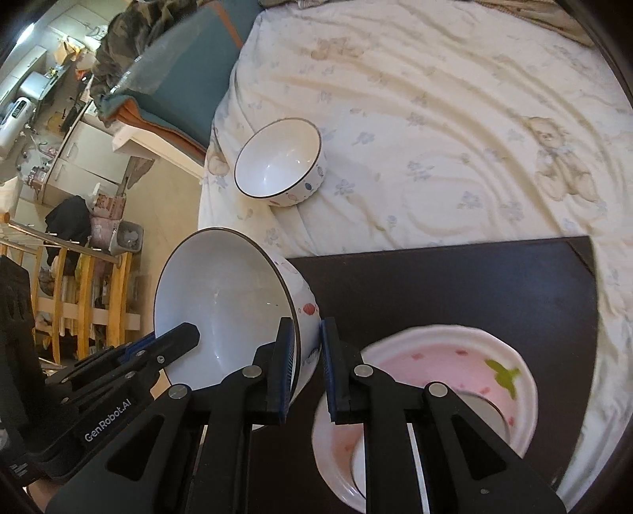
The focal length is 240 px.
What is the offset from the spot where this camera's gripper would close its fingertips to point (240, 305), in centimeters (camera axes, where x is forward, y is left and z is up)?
(2.1, 4.3, 0.9)

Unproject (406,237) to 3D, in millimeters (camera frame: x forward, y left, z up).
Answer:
(229, -101, 26)

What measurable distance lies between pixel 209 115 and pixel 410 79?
359 mm

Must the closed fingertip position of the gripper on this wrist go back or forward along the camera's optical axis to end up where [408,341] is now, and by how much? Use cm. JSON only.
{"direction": "forward", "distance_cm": 4.0}

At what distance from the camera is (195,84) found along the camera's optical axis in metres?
0.33

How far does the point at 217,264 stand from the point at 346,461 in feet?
0.68

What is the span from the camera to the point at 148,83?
23.9cm

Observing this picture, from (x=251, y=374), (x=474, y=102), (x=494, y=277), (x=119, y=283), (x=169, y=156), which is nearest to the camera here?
(x=251, y=374)

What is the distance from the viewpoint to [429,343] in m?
0.17

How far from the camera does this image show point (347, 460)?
17.0cm

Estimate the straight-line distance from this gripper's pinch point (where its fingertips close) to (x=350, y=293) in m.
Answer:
0.12

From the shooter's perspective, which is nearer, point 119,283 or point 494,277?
point 494,277

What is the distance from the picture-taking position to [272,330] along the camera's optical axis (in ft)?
0.47

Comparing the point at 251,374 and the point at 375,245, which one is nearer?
the point at 251,374

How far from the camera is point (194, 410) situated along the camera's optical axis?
61 millimetres

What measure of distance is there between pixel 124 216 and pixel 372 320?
2154 millimetres

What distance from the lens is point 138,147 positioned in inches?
24.59

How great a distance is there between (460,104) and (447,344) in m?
0.29

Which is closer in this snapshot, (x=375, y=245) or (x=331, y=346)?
(x=331, y=346)

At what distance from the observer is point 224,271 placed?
0.14 m

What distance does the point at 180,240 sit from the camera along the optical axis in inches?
43.84

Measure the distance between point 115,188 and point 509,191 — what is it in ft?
8.62

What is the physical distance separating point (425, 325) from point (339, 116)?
0.28 meters

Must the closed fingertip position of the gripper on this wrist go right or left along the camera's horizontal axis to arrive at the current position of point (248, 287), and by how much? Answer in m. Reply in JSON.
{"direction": "left", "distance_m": 0.036}

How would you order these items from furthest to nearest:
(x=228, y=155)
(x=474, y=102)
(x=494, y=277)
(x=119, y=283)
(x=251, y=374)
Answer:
1. (x=119, y=283)
2. (x=228, y=155)
3. (x=474, y=102)
4. (x=494, y=277)
5. (x=251, y=374)

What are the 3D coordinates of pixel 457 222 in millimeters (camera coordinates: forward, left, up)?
(210, -152, 42)

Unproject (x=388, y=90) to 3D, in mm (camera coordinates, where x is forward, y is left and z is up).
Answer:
(266, -115, 243)
